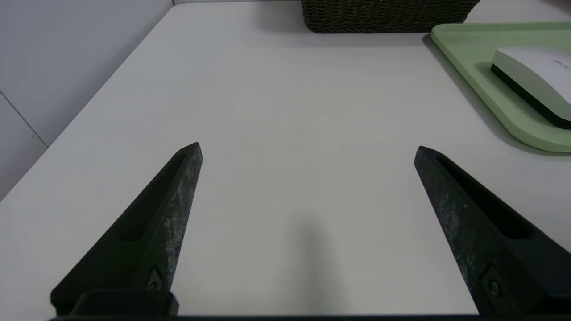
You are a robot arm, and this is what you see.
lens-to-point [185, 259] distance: 7.2 in
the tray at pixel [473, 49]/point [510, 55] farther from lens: the tray at pixel [473, 49]
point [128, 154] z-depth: 10.0 in
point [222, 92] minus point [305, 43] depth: -3.4 in
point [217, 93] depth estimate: 12.6 in
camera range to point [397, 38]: 16.3 in
